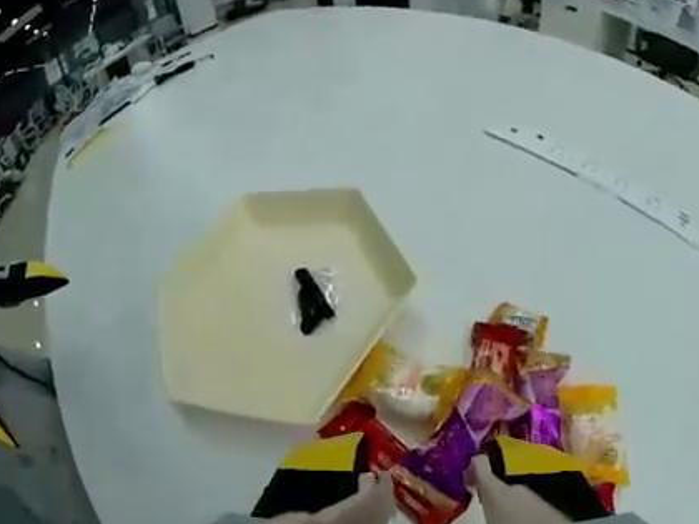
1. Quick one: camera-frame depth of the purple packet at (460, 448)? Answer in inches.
Approx. 6.1 in.
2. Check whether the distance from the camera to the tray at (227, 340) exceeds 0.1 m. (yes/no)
Yes.
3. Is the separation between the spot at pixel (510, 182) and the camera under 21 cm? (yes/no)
No.
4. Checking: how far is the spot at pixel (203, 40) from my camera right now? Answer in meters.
Approx. 1.300 m.
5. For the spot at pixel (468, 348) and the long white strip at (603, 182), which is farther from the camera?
The long white strip at (603, 182).
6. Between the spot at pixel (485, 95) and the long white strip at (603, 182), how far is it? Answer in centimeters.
Approx. 23.0 cm.
